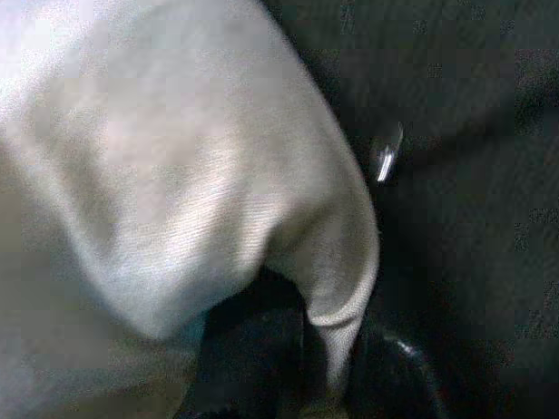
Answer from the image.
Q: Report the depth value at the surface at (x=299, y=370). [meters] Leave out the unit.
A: 0.065
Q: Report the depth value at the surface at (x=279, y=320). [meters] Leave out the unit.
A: 0.062
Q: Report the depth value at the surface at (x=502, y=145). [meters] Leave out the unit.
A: 0.061
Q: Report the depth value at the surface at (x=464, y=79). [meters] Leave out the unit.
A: 0.062
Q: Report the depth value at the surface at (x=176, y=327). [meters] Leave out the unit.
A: 0.064
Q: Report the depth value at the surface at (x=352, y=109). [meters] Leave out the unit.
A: 0.069
